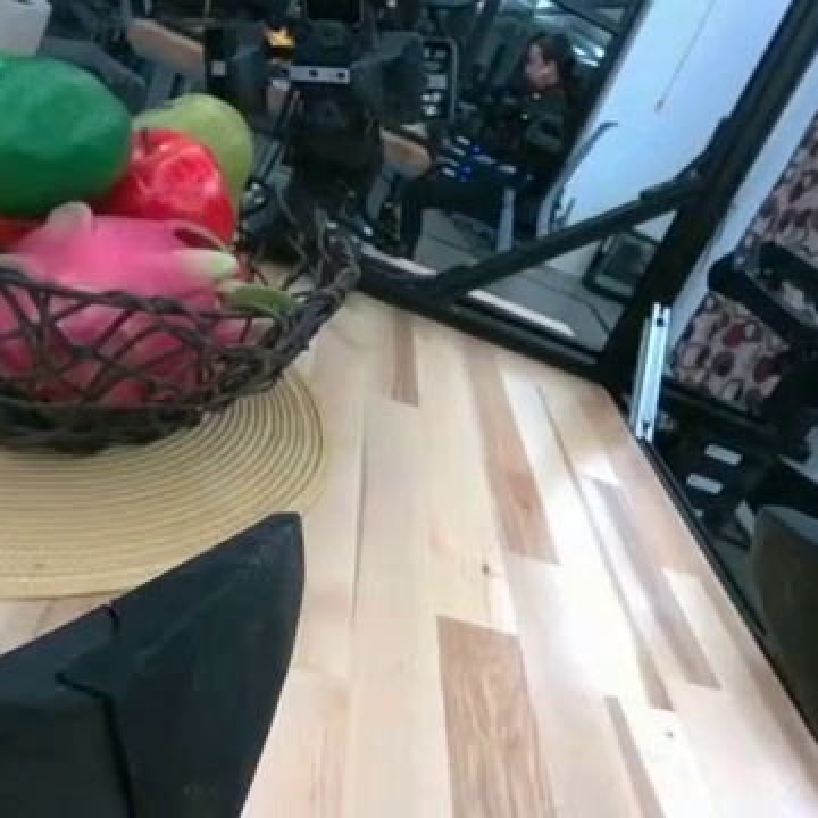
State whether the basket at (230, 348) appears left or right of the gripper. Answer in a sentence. Relative to the end effector, the basket at (230, 348) falls on the left.
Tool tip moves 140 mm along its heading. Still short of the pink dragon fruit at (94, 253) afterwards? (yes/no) yes
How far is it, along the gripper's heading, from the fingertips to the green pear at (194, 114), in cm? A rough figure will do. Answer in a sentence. Along where the gripper points, the separation between its tips and the green pear at (194, 114) is 37 cm.
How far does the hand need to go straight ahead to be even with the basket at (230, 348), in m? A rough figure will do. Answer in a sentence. The remaining forward travel before the fingers are even with the basket at (230, 348) is 0.21 m.
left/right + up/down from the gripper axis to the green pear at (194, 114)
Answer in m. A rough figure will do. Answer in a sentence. The alignment correction needed for the green pear at (194, 114) in the gripper frame is 0.17 m left and 0.08 m up.
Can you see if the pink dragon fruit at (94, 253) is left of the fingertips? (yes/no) yes
